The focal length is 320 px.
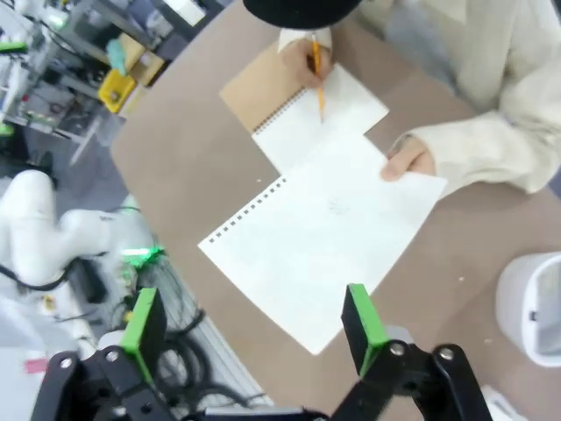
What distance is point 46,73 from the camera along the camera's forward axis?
1.539 meters

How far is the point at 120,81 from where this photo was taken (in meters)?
1.860

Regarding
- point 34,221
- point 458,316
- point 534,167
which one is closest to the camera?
point 534,167

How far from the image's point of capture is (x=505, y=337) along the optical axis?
14.68 inches

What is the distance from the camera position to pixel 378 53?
498mm

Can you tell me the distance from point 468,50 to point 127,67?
1.841m

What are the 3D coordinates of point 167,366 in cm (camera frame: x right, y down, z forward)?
(-31.6, 41.2, 77.8)

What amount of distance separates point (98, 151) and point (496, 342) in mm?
2535

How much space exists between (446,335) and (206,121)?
58.9cm

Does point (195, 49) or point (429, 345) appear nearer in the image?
point (429, 345)

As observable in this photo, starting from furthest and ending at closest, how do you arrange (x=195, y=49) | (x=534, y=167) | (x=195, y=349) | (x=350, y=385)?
(x=195, y=349), (x=195, y=49), (x=350, y=385), (x=534, y=167)

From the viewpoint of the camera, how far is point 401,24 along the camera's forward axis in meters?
0.452

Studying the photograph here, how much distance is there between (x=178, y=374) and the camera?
0.755 metres

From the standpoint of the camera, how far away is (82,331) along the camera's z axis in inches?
34.09

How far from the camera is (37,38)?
5.041 feet

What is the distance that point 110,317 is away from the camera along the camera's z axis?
0.872 metres

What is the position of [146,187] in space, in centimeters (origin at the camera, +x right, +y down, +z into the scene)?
(-30.3, -6.8, 66.9)

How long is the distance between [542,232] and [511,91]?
0.216 meters

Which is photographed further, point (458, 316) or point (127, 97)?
point (127, 97)

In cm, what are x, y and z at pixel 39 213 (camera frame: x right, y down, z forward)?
(-50.9, -0.8, 52.9)

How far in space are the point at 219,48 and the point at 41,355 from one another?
1.287 m

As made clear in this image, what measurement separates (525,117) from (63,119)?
3218mm

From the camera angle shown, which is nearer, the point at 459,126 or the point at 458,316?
the point at 459,126
